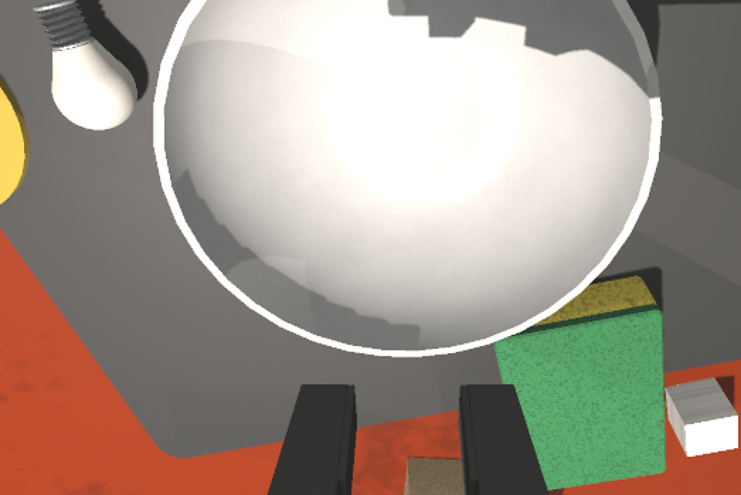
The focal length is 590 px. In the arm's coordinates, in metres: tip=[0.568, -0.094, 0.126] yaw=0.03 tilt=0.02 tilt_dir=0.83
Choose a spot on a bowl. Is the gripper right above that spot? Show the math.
Bowl: pixel (407, 121)
Going straight down, the gripper lands at: (402, 124)
Error right in the picture ≈ 0.002 m
Error up in the picture ≈ 0.001 m
Picture right, in the arm's axes = (cos(yaw), sin(yaw)) = (cos(0.03), sin(0.03)) = (1.000, 0.030)
Picture up, in the arm's axes = (-sin(yaw), cos(yaw)) = (-0.030, 1.000)
Move = error right × picture right + error up × picture up = 0.002 × (1.000, 0.030) + 0.001 × (-0.030, 1.000) = (0.002, 0.001) m
New position = tip + move = (0.568, -0.094) + (0.002, 0.001) = (0.570, -0.093) m
Distance to move = √(0.002² + 0.001²) = 0.002 m
Lined up (within 0.02 m)? 0.002 < 0.02, so yes
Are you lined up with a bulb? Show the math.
Bulb: pixel (85, 71)
Going straight down, the gripper lands at: (402, 124)
Error right in the picture ≈ -0.106 m
Error up in the picture ≈ 0.026 m
Picture right, in the arm's axes = (cos(yaw), sin(yaw)) = (cos(0.03), sin(0.03)) = (1.000, 0.030)
Picture up, in the arm's axes = (-sin(yaw), cos(yaw)) = (-0.030, 1.000)
Move = error right × picture right + error up × picture up = -0.106 × (1.000, 0.030) + 0.026 × (-0.030, 1.000) = (-0.107, 0.023) m
New position = tip + move = (0.568, -0.094) + (-0.107, 0.023) = (0.461, -0.071) m
Distance to move = √((-0.107)² + 0.023²) = 0.109 m
Lined up (within 0.02 m)? 0.109 ≥ 0.02, so no
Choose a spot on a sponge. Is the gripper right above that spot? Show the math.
Sponge: pixel (592, 385)
Going straight down, the gripper lands at: (402, 124)
Error right in the picture ≈ 0.087 m
Error up in the picture ≈ -0.118 m
Picture right, in the arm's axes = (cos(yaw), sin(yaw)) = (cos(0.03), sin(0.03)) = (1.000, 0.030)
Picture up, in the arm's axes = (-sin(yaw), cos(yaw)) = (-0.030, 1.000)
Move = error right × picture right + error up × picture up = 0.087 × (1.000, 0.030) + (-0.118) × (-0.030, 1.000) = (0.091, -0.115) m
New position = tip + move = (0.568, -0.094) + (0.091, -0.115) = (0.659, -0.209) m
Distance to move = √(0.091² + (-0.115)²) = 0.147 m
Lined up (within 0.02 m)? 0.147 ≥ 0.02, so no
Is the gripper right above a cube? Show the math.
Cube: pixel (702, 417)
Going straight down, the gripper lands at: (402, 124)
Error right in the picture ≈ 0.146 m
Error up in the picture ≈ -0.145 m
Picture right, in the arm's axes = (cos(yaw), sin(yaw)) = (cos(0.03), sin(0.03)) = (1.000, 0.030)
Picture up, in the arm's axes = (-sin(yaw), cos(yaw)) = (-0.030, 1.000)
Move = error right × picture right + error up × picture up = 0.146 × (1.000, 0.030) + (-0.145) × (-0.030, 1.000) = (0.150, -0.141) m
New position = tip + move = (0.568, -0.094) + (0.150, -0.141) = (0.718, -0.235) m
Distance to move = √(0.150² + (-0.141)²) = 0.206 m
Lined up (within 0.02 m)? 0.206 ≥ 0.02, so no
